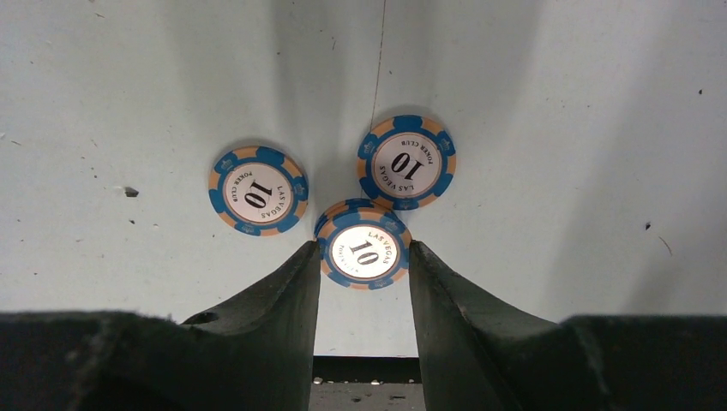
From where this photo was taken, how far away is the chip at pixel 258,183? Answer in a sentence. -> In this image, the depth of the chip at pixel 258,183 is roughly 14.8 centimeters.
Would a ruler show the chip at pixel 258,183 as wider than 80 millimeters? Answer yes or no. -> No
